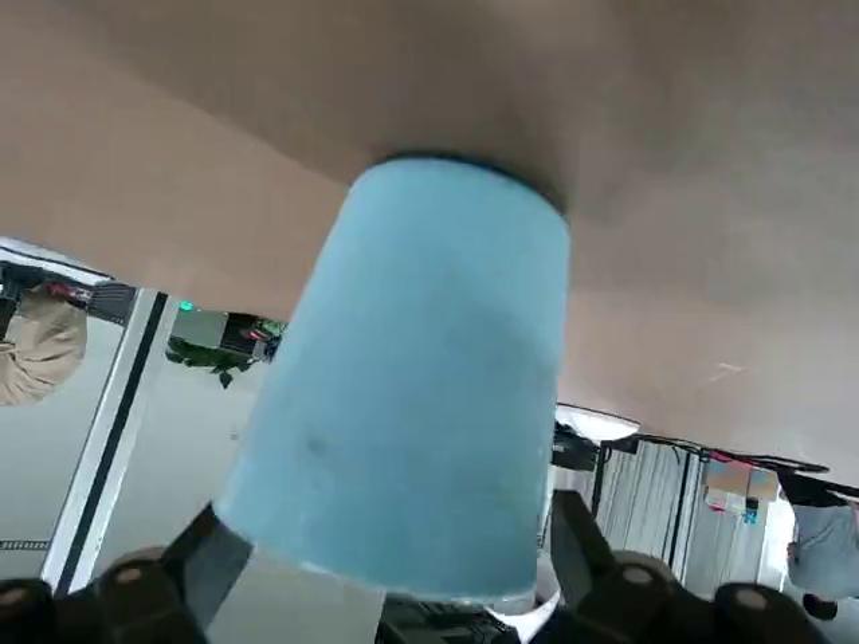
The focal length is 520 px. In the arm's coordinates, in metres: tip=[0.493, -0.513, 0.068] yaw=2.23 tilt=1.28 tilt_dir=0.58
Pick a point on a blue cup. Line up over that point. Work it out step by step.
Blue cup: pixel (389, 472)
Spot straight below the gripper: (467, 252)
Error right in the picture ≈ -0.001 m
Error up in the picture ≈ 0.073 m (measured in the arm's xy plane; from this camera angle, the point appears below the landing spot)
Picture right, in the arm's axes = (cos(yaw), sin(yaw)) = (cos(2.23), sin(2.23)) = (-0.612, 0.790)
Picture up, in the arm's axes = (-sin(yaw), cos(yaw)) = (-0.790, -0.612)
Move = error right × picture right + error up × picture up = -0.001 × (-0.612, 0.790) + 0.073 × (-0.790, -0.612) = (-0.057, -0.045) m
Goal = tip + move = (0.493, -0.513) + (-0.057, -0.045) = (0.436, -0.558) m
Length of the move = √((-0.057)² + (-0.045)²) = 0.073 m
Lined up already (within 0.02 m)? 0.073 ≥ 0.02, so no
